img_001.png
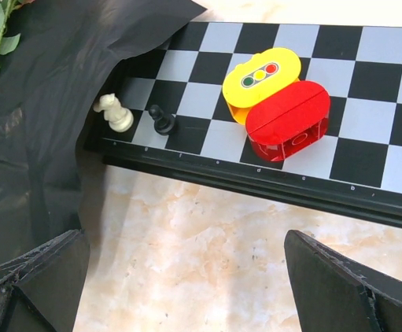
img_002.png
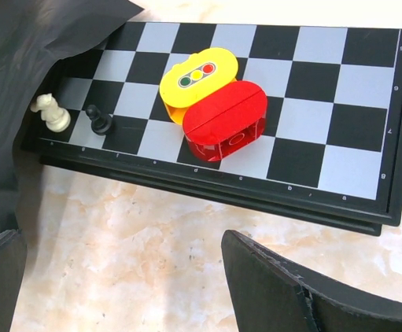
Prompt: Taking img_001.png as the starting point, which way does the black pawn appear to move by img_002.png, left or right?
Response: left

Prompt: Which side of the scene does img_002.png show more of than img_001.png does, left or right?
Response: right

